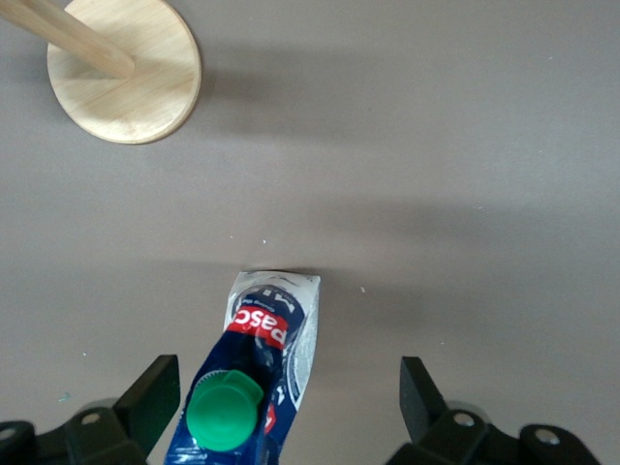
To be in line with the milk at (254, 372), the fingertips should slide 16 mm to the left.
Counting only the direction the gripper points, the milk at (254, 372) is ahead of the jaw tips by 7 mm.
